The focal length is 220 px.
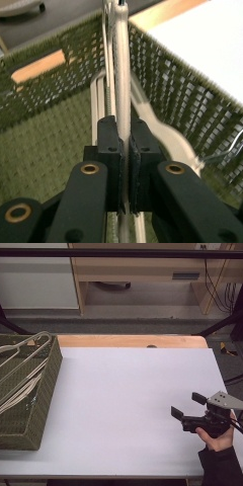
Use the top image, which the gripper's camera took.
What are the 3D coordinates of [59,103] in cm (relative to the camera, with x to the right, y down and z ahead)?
(-10.6, -3.0, 36.4)

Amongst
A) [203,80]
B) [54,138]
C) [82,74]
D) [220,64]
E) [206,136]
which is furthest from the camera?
[220,64]

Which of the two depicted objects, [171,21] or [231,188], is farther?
[171,21]

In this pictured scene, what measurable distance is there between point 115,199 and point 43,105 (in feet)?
1.023

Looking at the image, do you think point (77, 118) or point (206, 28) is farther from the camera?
point (206, 28)

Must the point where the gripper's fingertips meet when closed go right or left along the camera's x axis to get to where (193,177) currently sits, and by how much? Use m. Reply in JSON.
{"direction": "right", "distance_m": 0.025}

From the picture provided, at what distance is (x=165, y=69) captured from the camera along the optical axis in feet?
0.895

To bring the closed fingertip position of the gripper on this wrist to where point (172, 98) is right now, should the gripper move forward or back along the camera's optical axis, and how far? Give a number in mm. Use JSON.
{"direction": "forward", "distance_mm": 177}

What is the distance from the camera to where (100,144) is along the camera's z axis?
0.275 ft

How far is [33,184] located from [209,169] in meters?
0.233

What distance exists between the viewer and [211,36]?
0.462 m

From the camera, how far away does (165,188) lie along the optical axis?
0.068 metres

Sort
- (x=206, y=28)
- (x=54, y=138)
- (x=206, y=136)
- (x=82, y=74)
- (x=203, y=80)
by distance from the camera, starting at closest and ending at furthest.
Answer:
(x=203, y=80)
(x=206, y=136)
(x=54, y=138)
(x=82, y=74)
(x=206, y=28)

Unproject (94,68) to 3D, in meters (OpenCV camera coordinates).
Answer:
(-0.047, -0.092, 0.376)

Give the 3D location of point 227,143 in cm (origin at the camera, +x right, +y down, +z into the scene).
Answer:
(11.4, 2.4, 25.1)

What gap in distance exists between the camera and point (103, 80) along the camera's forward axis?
0.385 meters

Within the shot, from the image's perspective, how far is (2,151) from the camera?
0.317 m

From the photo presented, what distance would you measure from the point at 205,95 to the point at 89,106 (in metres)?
0.186

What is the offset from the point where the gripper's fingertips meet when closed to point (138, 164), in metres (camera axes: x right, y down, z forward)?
(0.009, 0.008, -0.033)

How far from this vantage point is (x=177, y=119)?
0.306 meters

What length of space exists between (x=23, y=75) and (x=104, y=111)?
19.8cm

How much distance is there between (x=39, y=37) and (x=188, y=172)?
5.393 ft

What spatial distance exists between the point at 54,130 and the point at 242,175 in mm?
255

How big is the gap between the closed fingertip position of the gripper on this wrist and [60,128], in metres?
0.242

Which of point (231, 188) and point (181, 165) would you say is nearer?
point (181, 165)

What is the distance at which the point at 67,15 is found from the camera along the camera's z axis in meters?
1.615

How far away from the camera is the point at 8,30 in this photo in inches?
61.07
